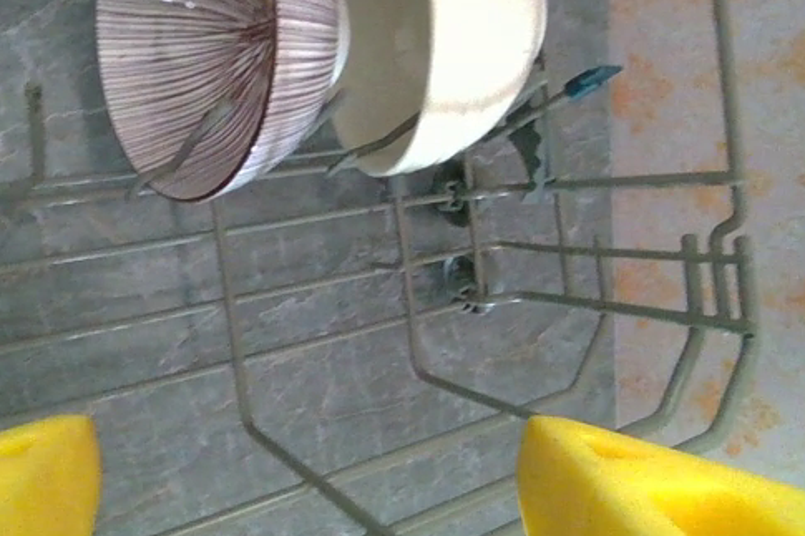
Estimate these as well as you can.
> In the wrist camera image, does the brown striped bowl near <208, 20> need to be moved right or left to be at the cream bowl near <442, 4>?
right
> To widen the gap from the cream bowl near <442, 4>, which vertical direction should the gripper move in the picture?
down
